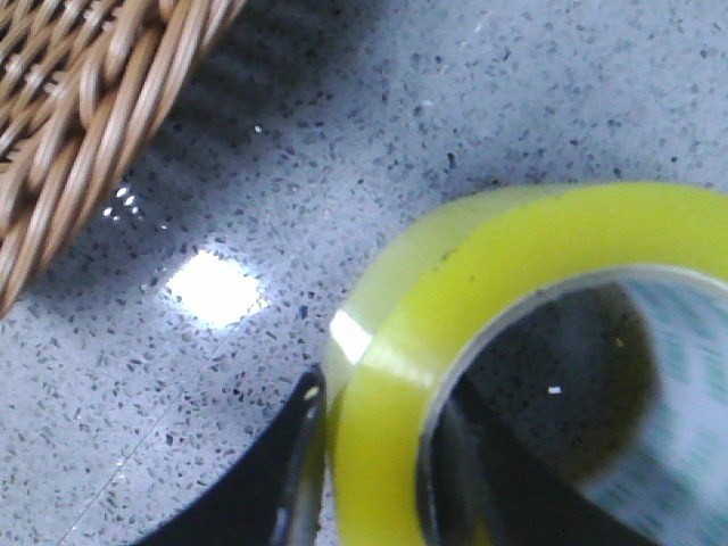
The horizontal offset in the image from the tool tip to the brown basket seen at x=94, y=73 is 4.7 cm left.
In tool coordinates, the vertical delta from the gripper's pointing axis to the brown basket seen at x=94, y=73 is 6.7 cm up.
